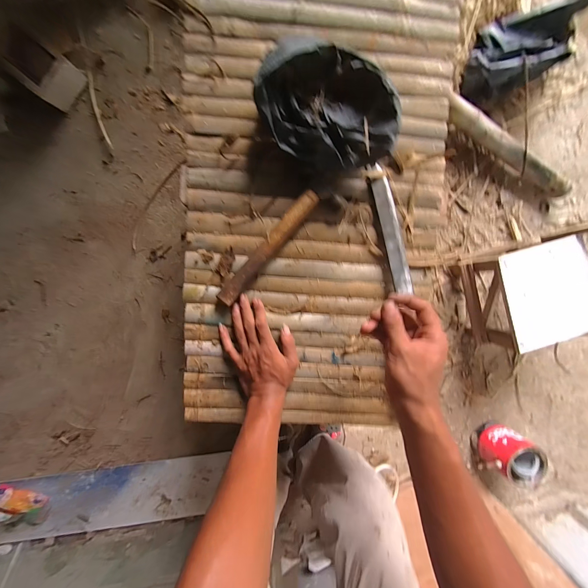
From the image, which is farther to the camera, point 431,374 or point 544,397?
point 544,397

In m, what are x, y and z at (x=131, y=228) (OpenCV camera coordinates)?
(-0.512, -0.207, 0.832)

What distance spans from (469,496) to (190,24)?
68.3 cm

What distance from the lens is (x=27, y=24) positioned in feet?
2.280

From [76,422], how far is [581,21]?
213.5 centimetres

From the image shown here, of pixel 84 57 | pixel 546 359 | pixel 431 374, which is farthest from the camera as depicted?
pixel 546 359

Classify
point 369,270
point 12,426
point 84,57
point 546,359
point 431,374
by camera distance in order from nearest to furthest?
point 431,374 → point 369,270 → point 84,57 → point 12,426 → point 546,359

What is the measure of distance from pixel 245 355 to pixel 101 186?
0.794 m

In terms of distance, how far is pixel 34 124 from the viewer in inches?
30.86

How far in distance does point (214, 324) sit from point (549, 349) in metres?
1.272

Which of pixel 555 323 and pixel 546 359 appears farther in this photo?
pixel 546 359

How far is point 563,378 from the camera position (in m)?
1.030

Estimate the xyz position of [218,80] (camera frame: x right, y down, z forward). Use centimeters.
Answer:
(-11.2, -31.8, 39.4)

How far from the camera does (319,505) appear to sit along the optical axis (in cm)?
61.3

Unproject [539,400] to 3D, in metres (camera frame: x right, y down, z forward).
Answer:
(0.964, 0.418, 1.036)

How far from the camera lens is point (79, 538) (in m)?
0.933

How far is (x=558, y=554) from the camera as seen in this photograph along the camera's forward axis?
0.936 m

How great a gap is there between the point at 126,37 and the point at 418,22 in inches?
33.97

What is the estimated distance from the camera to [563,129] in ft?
3.139

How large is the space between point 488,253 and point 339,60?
0.894m

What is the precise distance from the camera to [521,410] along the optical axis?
103.3 centimetres

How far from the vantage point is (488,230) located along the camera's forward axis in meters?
0.958

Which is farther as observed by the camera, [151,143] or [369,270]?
[151,143]
